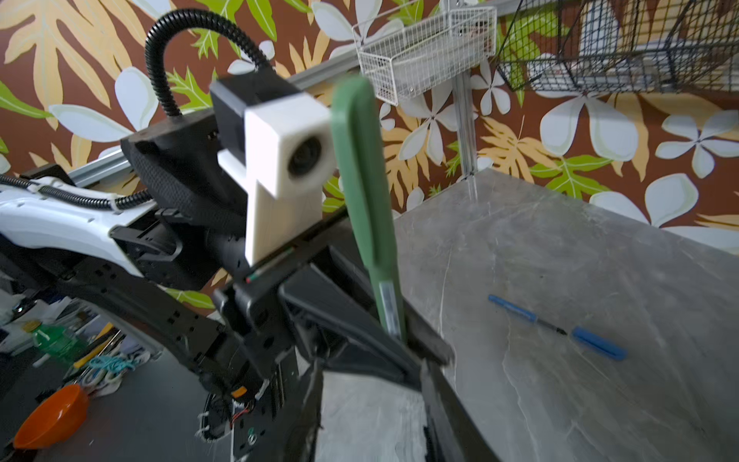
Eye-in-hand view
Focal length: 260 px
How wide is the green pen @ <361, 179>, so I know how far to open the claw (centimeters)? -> 1.4
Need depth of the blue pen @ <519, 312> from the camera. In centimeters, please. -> 43.9
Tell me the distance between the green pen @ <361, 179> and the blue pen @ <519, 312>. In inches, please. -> 18.5
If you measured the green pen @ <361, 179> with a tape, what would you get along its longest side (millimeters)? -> 95
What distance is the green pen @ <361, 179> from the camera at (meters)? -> 0.075
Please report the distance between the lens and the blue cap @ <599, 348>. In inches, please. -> 14.3
